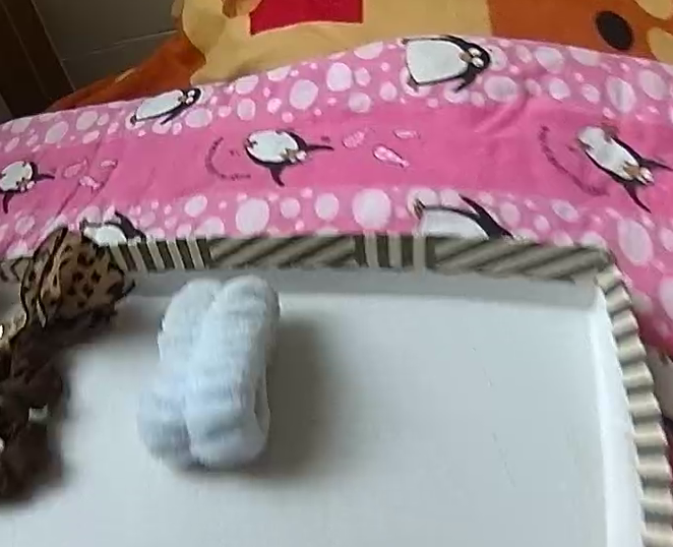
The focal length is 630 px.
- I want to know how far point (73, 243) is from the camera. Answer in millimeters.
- 260 millimeters
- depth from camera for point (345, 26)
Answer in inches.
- 16.0 inches
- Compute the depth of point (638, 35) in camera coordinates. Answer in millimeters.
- 375 millimeters
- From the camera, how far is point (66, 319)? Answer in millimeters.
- 285 millimeters
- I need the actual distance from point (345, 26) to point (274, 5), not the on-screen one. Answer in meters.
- 0.061 meters
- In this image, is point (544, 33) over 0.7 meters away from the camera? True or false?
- false
